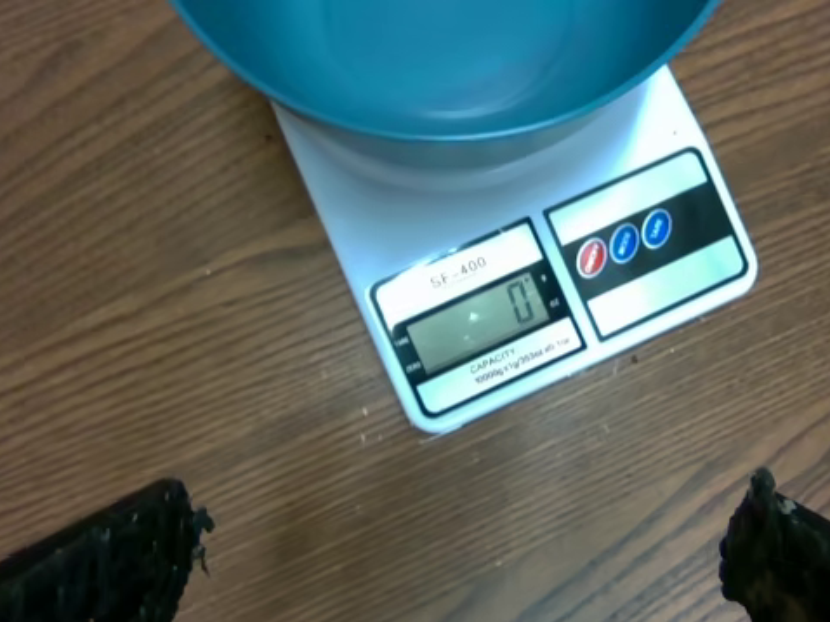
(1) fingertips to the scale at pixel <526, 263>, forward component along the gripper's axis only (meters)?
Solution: 0.133 m
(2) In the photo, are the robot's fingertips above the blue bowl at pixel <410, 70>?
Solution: no
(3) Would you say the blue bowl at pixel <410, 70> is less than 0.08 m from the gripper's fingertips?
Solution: no
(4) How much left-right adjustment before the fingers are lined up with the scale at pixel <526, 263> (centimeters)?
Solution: right: 2.1 cm
